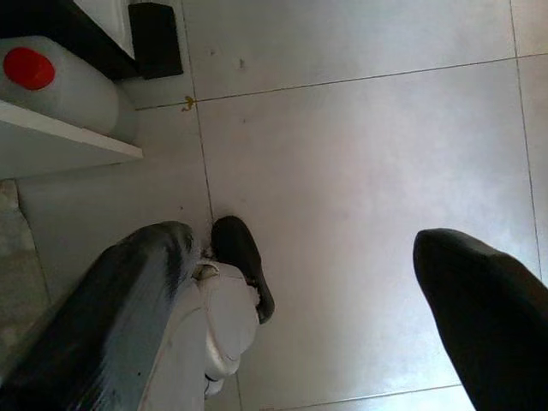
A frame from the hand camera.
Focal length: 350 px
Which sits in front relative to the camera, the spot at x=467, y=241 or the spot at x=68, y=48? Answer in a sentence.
Of the spot at x=467, y=241 and the spot at x=68, y=48, the camera is closer to the spot at x=467, y=241.

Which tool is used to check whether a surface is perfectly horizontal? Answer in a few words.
A spirit level.

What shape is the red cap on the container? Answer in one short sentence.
The red cap is round.

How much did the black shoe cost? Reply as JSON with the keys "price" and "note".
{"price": null, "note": "The photo can't show what the shoe cost."}

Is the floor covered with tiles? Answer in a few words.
Yes, it is tiled.

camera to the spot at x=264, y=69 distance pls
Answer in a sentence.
The spot at x=264, y=69 sits 618 mm from the camera.

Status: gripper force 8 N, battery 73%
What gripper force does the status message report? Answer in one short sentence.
The reported gripper force is 8 N.

